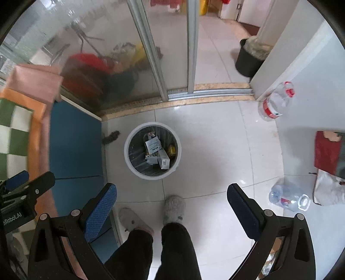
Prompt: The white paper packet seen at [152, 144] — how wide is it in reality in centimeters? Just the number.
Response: 7.3

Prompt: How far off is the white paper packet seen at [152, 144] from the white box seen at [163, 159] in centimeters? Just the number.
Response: 12.4

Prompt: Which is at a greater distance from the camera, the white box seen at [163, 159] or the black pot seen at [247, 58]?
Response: black pot

